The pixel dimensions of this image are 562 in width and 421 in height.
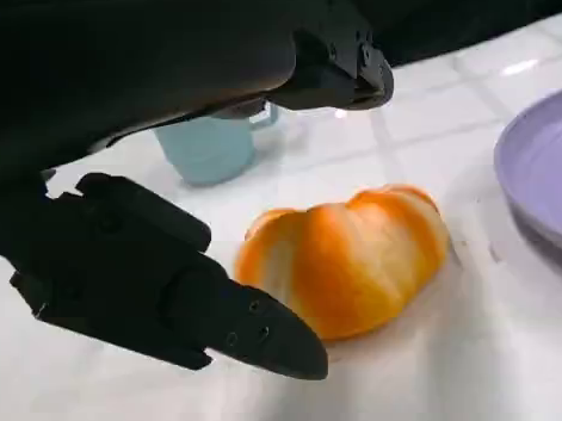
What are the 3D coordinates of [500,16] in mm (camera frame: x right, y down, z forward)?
(304, -271, 630)

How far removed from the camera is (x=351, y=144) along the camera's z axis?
0.371 meters

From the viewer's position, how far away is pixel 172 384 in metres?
0.220

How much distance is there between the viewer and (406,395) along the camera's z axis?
0.580 feet

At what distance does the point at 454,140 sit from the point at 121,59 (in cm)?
30.4

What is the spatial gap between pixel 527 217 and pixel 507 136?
0.070m

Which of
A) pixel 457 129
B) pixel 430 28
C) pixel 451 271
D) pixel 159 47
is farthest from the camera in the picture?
pixel 430 28

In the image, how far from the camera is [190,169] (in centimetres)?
38.1

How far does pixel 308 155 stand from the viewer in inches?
14.91

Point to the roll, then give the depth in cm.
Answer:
(345, 260), 18.7 cm

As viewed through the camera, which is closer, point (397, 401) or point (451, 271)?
point (397, 401)

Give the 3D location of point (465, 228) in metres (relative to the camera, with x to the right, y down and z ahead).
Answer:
(0.098, 0.010, 0.246)

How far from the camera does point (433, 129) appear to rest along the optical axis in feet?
1.151

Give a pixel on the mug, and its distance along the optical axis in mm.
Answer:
[208,149], 370 mm

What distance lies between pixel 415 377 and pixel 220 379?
8.7 cm

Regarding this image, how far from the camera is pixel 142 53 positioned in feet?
0.211

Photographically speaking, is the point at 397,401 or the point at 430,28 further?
the point at 430,28

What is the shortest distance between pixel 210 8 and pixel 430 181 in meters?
0.245

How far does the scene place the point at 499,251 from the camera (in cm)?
22.4
